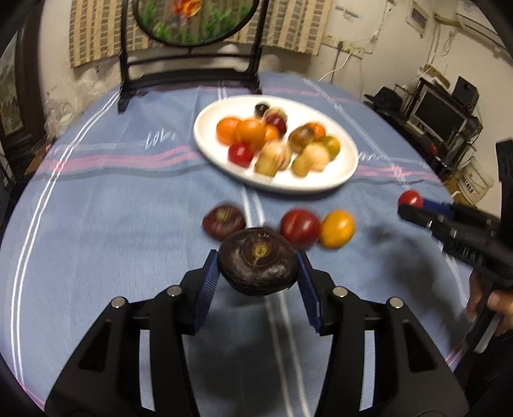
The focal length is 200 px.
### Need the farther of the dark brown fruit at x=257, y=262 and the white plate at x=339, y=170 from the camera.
the white plate

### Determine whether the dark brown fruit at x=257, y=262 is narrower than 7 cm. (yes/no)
yes

